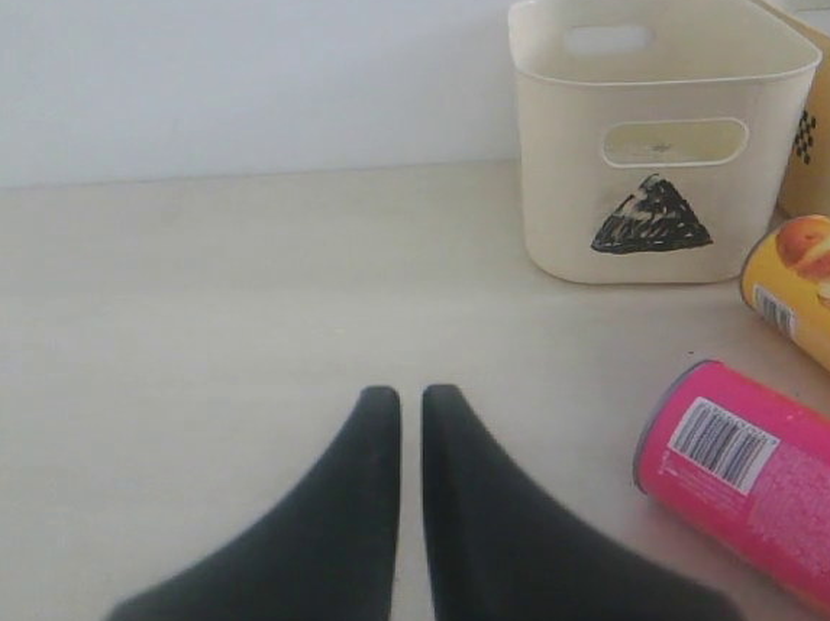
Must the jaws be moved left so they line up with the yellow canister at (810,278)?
Nope

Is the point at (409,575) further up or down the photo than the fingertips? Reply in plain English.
In the photo, the point at (409,575) appears further down.

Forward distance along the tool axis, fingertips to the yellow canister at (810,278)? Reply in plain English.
The forward offset of the yellow canister at (810,278) from the gripper's fingertips along the gripper's pointing direction is 25.3 centimetres.

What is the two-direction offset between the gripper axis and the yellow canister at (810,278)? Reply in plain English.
Aligning the claw with the yellow canister at (810,278) in the gripper frame takes 20.8 centimetres right and 6.5 centimetres down.

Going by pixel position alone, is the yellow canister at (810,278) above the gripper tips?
Yep.

